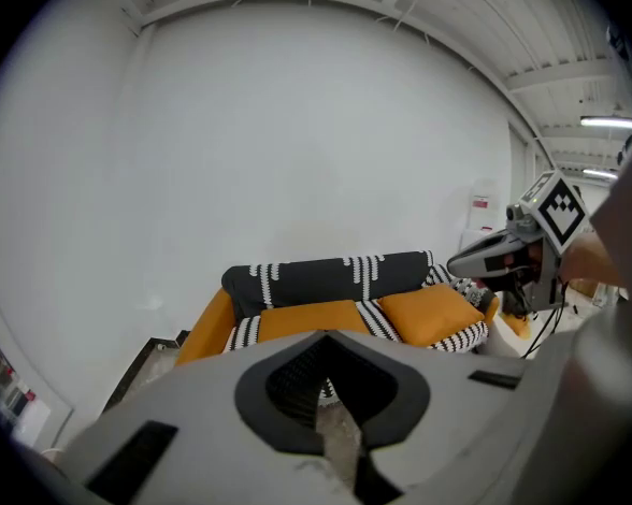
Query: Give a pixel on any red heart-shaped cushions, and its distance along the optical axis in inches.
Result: I can't spot any red heart-shaped cushions.
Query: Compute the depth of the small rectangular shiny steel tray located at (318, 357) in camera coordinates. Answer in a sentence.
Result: I'd need a view that shows the small rectangular shiny steel tray, and this one doesn't.
